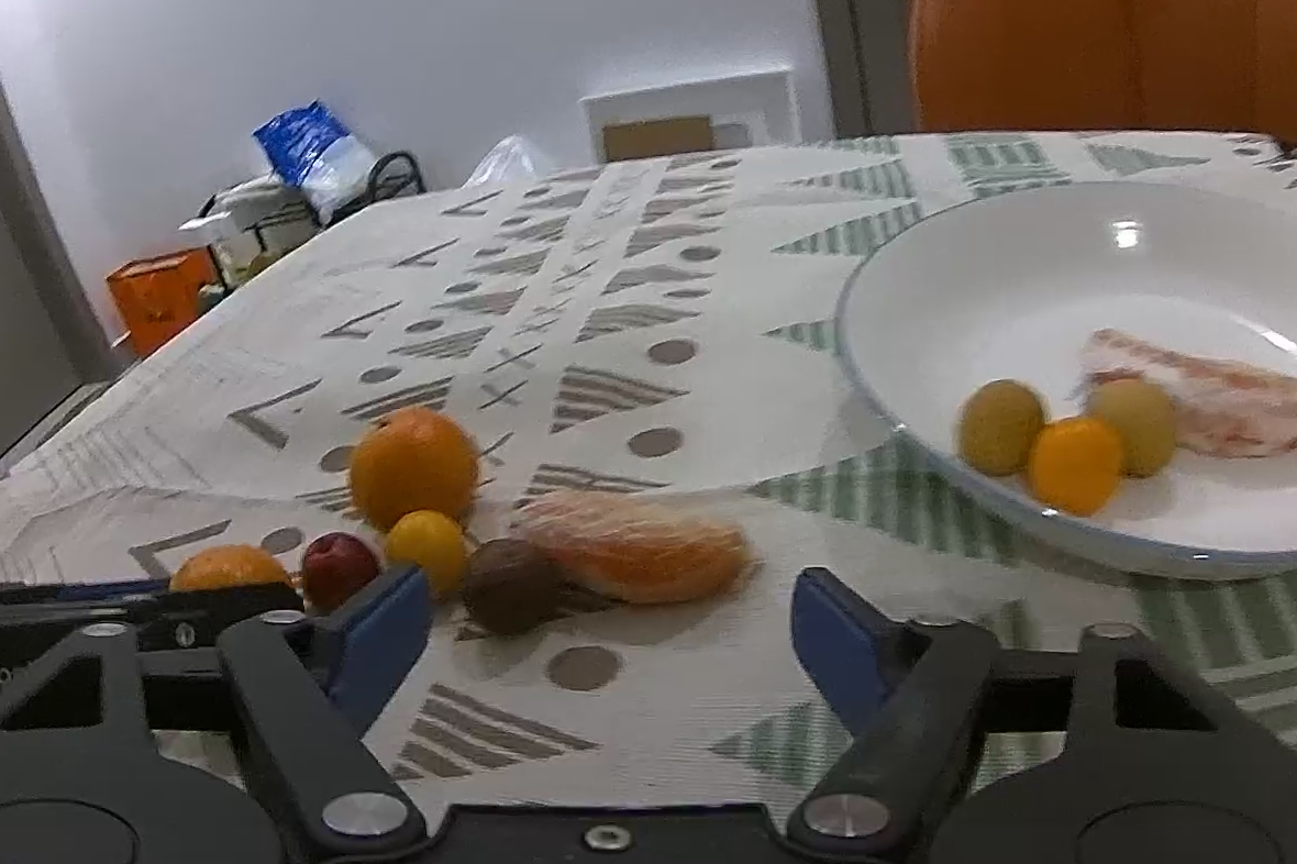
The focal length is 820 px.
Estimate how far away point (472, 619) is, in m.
0.216
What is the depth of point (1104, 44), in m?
0.612
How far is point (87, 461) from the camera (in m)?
0.357
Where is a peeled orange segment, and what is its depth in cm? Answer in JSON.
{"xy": [624, 546], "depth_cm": 20.8}
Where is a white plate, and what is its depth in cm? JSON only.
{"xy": [997, 288], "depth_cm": 27.0}
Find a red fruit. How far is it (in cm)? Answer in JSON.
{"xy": [337, 561], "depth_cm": 22.6}
